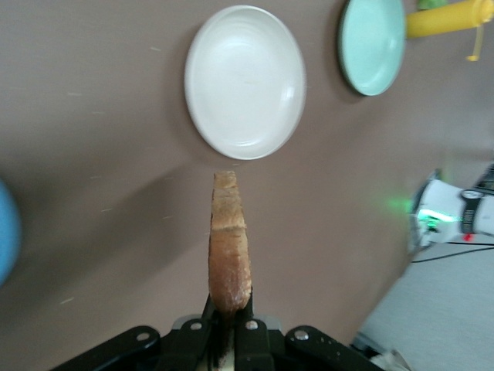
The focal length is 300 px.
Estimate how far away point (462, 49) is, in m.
0.878
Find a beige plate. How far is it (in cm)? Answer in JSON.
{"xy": [245, 81], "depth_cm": 43.0}
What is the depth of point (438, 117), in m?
0.876
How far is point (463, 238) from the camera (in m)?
0.873
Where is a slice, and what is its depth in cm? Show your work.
Pixel: (228, 243)
Opposite edges: (209, 244), (247, 243)
Apparent span = √((247 − 209)² + (244 − 243)²) = 38 px
Actual span ≈ 1.7 cm
Distance = focal length × actual span ÷ apparent span = 300 × 1.7 ÷ 38 = 13.4 cm
